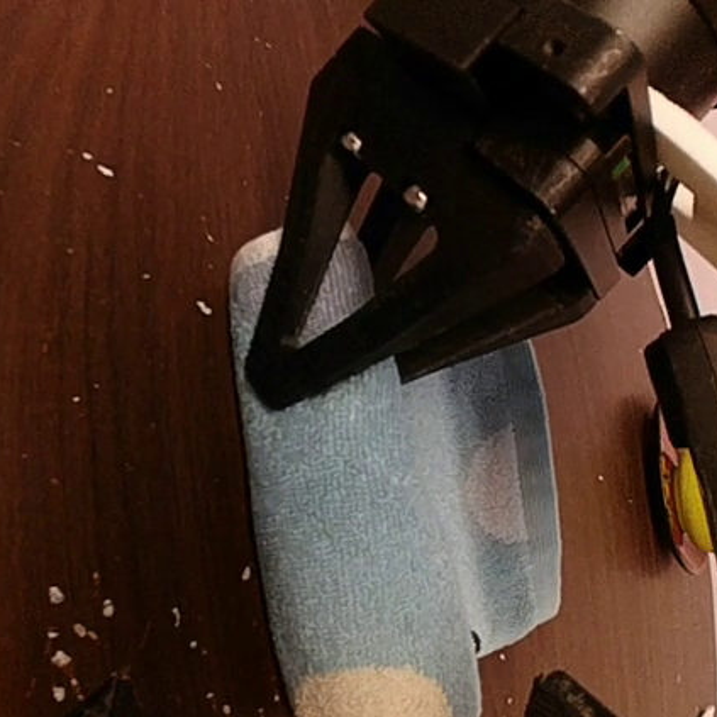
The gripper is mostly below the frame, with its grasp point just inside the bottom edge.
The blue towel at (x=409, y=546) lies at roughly 4.9 inches from the camera.
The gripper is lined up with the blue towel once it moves 0.6 inches right and 0.3 inches up.
